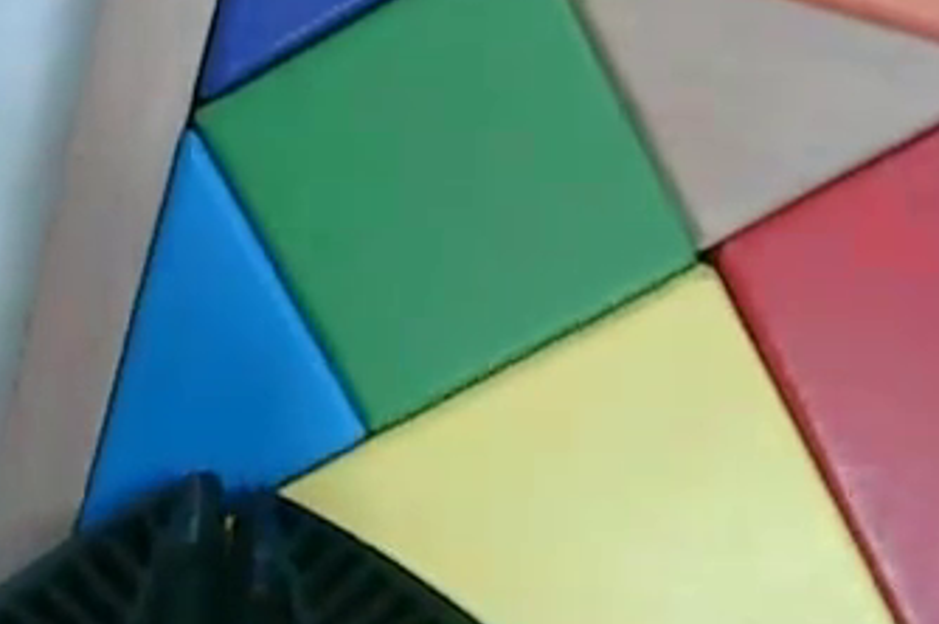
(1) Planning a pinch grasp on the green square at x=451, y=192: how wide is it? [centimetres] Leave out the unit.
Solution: 3.6
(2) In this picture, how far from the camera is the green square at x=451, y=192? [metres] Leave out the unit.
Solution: 0.121
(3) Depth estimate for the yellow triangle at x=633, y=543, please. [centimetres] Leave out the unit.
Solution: 13.0
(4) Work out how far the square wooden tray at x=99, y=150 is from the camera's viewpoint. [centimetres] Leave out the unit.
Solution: 12.2
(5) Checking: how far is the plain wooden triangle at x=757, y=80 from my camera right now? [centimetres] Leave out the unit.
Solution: 11.9
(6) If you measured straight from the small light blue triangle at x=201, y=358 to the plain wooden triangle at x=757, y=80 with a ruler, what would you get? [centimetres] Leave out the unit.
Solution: 5.9
